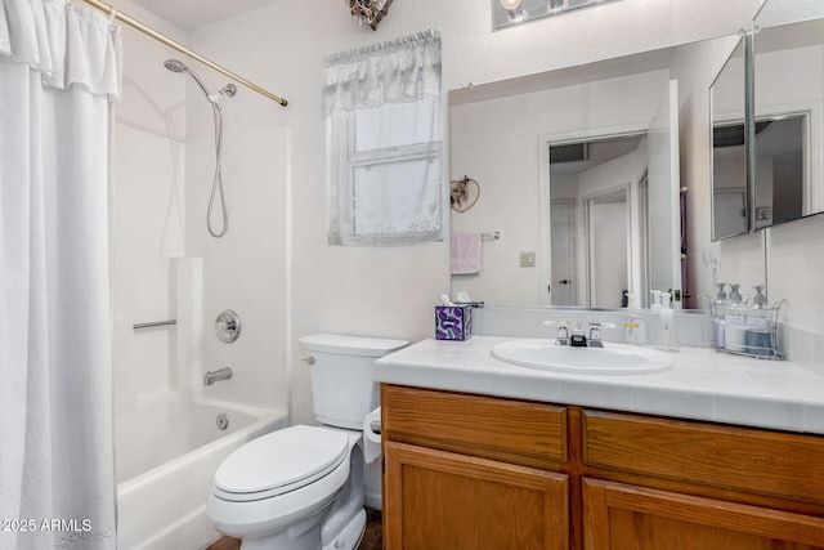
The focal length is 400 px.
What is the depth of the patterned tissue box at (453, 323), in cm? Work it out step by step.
Edge pixels: (434, 323), (471, 323)
Actual size ~ 14.3 cm
Size in the image = 471 - 434 = 37 px
Depth = focal length * actual size / size in the image = 400 * 14.3 / 37 = 154.6 cm
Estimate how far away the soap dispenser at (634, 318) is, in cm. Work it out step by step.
Edge pixels: (634, 293), (635, 344)
Actual size ~ 18.2 cm
Size in the image = sqrt((635 - 634)**2 + (344 - 293)**2) = 51 px
Depth = focal length * actual size / size in the image = 400 * 18.2 / 51 = 142.7 cm
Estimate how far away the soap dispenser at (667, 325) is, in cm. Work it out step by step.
Edge pixels: (664, 292), (668, 350)
Actual size ~ 19.7 cm
Size in the image = sqrt((668 - 664)**2 + (350 - 292)**2) = 58 px
Depth = focal length * actual size / size in the image = 400 * 19.7 / 58 = 135.9 cm
